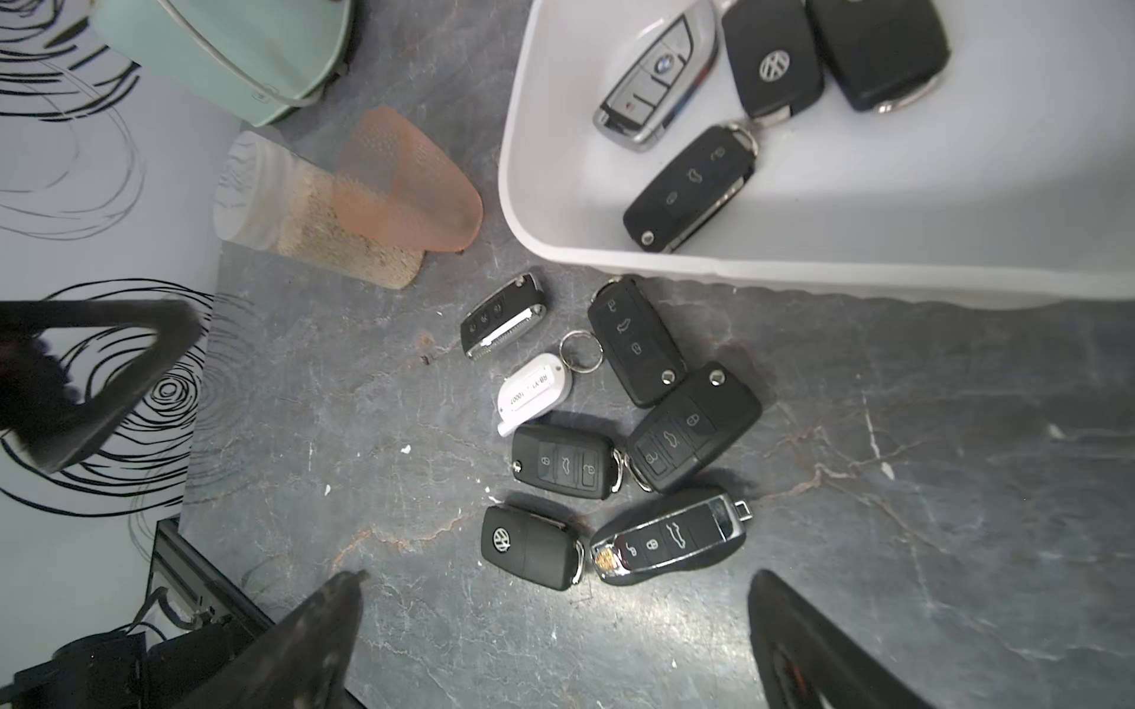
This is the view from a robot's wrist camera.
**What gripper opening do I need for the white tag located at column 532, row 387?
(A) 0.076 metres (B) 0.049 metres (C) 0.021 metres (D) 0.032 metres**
D

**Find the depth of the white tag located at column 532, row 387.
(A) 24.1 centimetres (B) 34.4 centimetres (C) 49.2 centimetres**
A

